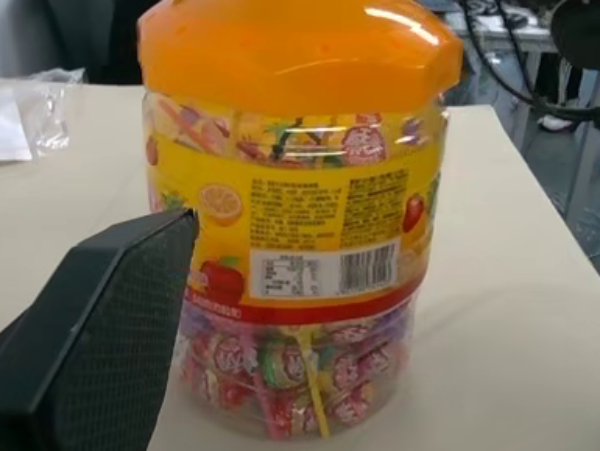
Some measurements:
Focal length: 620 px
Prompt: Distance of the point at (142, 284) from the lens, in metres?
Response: 0.079 metres

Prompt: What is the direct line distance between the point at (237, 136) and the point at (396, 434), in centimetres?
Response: 17.9 centimetres

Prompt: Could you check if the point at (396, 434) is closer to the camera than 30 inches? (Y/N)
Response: Y

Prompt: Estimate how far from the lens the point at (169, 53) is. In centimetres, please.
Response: 20.6 centimetres

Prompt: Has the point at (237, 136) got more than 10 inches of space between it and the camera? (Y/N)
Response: N

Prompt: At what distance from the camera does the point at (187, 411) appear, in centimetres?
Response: 31.5 centimetres

